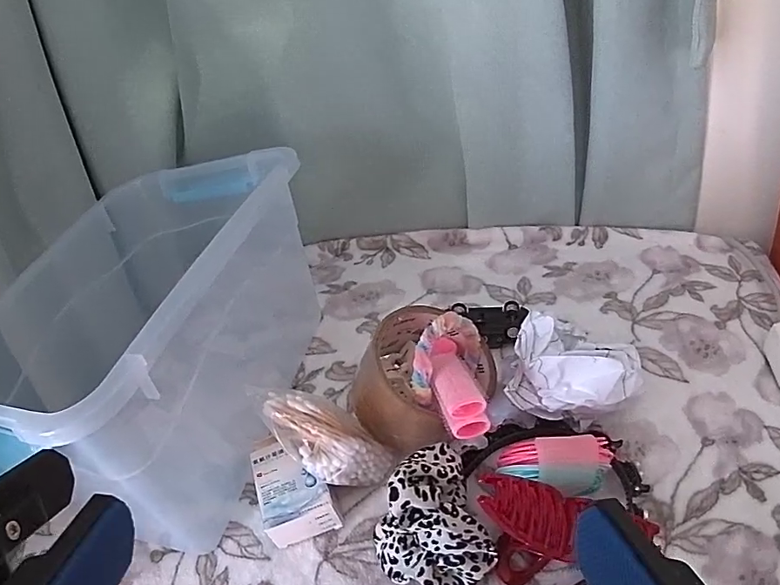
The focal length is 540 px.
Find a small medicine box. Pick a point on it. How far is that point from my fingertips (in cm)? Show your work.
Where the fingertips would meet: at (353, 490), depth ≈ 12.9 cm
Small medicine box: at (292, 495), depth ≈ 31.9 cm
Forward = object depth - fingertip depth = 31.9 - 12.9 = 19.0 cm
Right of the fingertips ≈ -3.6 cm
Down from the fingertips ≈ 5.7 cm
Straight-line distance = √(forward² + right² + down²) = √(19.0² + (-3.6)² + 5.7²) = 20.2 cm
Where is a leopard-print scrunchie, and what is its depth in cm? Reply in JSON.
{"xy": [430, 533], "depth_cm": 25.6}
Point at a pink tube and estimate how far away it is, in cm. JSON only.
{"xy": [463, 398], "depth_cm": 27.0}
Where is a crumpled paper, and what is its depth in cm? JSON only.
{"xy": [565, 379], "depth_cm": 28.1}
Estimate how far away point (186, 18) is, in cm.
37.7
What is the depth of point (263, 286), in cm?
37.7
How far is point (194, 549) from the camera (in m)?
0.320
